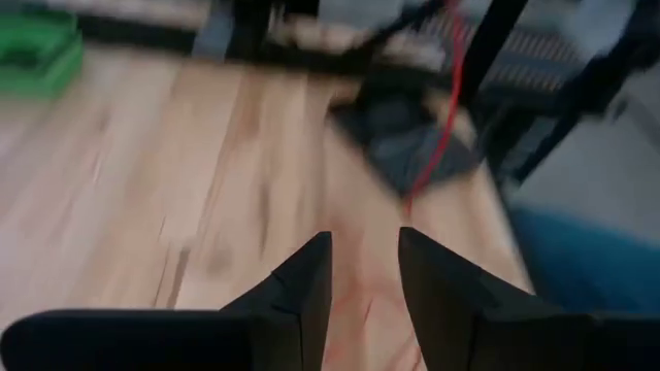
what is distance of the surface at (218, 305) to the camera
1. 53 cm 2. 17 cm 3. 10 cm 4. 30 cm

4

Find the distance between the surface at (190, 34) and the camera.
1. 26 cm 2. 53 cm 3. 109 cm

2

Range to the surface at (642, 143)?
1. 338 cm 2. 212 cm 3. 84 cm 4. 133 cm

2

For the surface at (586, 121) and the surface at (25, 124), whose distance to the camera is larger?
1. the surface at (25, 124) 2. the surface at (586, 121)

2

What's the distance to the surface at (326, 183) from the camera position?
1. 24 cm 2. 41 cm

2

